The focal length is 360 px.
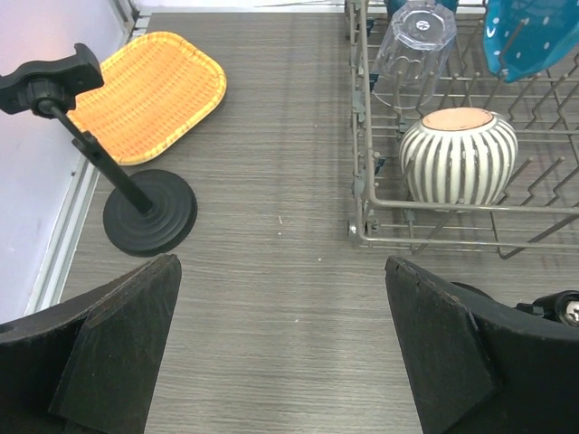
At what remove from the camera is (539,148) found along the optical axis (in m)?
0.44

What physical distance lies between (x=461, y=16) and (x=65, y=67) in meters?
0.55

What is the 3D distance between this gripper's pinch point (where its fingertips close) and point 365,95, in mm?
196

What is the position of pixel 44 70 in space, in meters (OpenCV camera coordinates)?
(-0.170, -0.103, 0.243)

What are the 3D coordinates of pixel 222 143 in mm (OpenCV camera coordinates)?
(-91, -101, 472)

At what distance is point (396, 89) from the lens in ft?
1.36

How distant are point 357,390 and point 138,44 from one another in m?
0.55

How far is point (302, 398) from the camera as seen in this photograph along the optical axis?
0.35m

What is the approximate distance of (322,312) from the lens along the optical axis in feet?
1.24

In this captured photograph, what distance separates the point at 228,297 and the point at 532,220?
36.0 cm

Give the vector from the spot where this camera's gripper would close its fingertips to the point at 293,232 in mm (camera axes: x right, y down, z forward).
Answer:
(7, -2, 267)

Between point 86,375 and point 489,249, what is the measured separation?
417mm

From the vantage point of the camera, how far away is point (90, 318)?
81 mm

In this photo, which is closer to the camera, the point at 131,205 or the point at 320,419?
the point at 320,419

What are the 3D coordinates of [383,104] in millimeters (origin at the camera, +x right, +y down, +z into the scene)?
(120, -148, 457)

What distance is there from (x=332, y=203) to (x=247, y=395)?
22.9 cm

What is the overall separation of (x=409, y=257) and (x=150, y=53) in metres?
0.47

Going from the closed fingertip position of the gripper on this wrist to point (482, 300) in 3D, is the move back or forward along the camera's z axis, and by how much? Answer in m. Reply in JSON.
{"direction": "back", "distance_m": 0.054}

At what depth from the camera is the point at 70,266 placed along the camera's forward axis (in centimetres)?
41.5

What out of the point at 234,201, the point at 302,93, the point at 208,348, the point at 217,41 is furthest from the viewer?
the point at 217,41

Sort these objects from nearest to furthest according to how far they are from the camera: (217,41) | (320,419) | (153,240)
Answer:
(320,419) → (153,240) → (217,41)

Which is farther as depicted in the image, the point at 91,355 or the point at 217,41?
the point at 217,41

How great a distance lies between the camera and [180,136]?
0.45m

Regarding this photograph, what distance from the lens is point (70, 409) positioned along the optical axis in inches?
2.91

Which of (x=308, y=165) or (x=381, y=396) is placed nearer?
(x=381, y=396)

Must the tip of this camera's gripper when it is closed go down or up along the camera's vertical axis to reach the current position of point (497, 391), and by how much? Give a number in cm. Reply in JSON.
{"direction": "down", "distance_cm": 1.7}

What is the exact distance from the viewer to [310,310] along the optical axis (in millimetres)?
381
